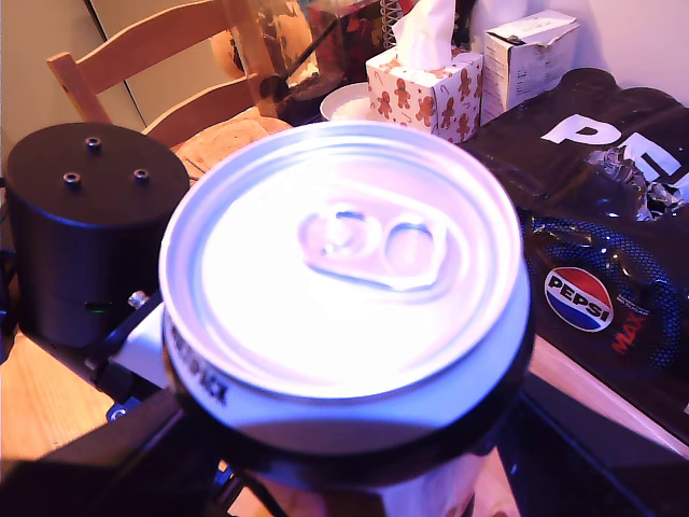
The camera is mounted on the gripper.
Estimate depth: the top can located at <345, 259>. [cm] Approx. 8.5 cm
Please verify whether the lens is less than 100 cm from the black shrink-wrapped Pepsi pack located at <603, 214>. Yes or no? Yes
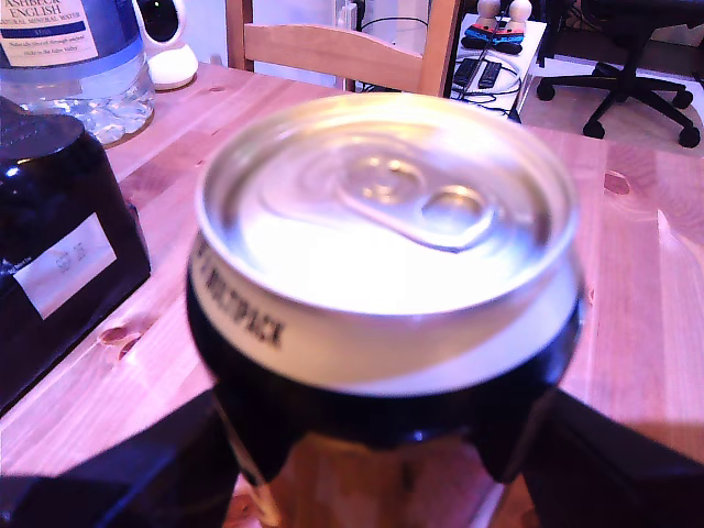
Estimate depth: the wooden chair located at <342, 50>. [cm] Approx. 70.3 cm
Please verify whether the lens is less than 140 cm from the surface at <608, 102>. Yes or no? No
